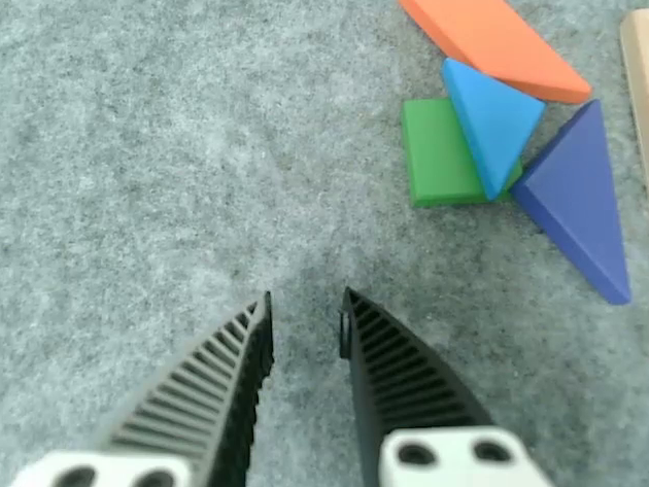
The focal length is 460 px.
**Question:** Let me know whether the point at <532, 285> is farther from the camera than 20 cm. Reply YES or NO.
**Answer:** NO.

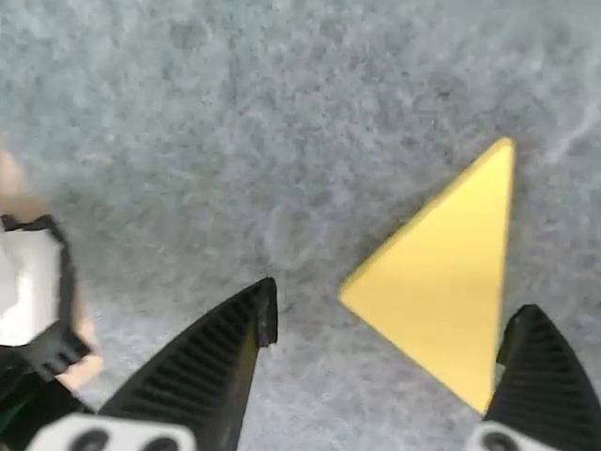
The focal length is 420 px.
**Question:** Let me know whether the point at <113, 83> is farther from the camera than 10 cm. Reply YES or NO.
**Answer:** YES.

